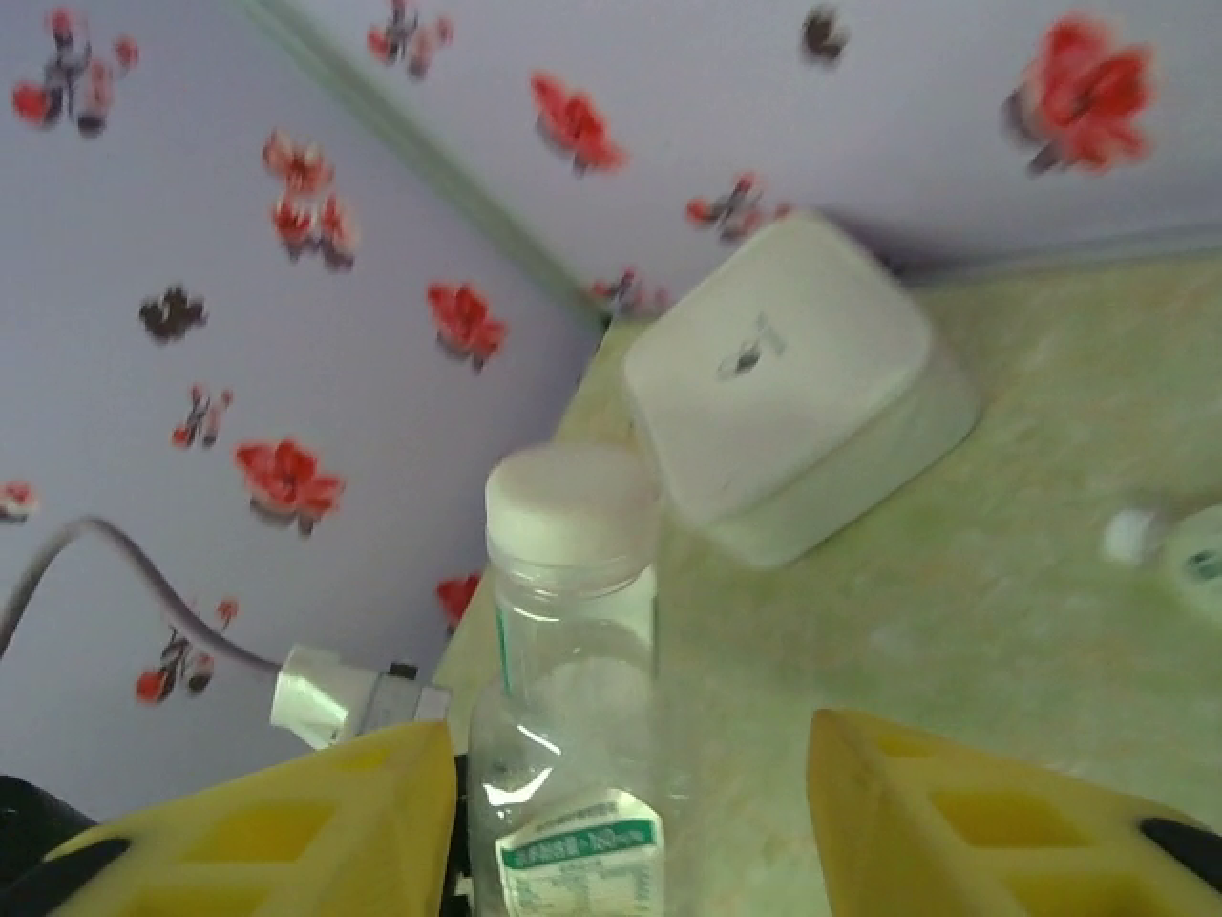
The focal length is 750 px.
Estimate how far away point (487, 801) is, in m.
0.191
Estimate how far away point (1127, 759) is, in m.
0.379
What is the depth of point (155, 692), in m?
0.705
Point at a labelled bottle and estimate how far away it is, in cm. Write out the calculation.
Pixel: (566, 807)
Opposite edges: (497, 680), (655, 680)
Size in pixels = 655 - 497 = 158 px
Real size ≈ 4.0 cm
Distance = focal length * real size / size in pixels = 750 * 4.0 / 158 = 19.0 cm
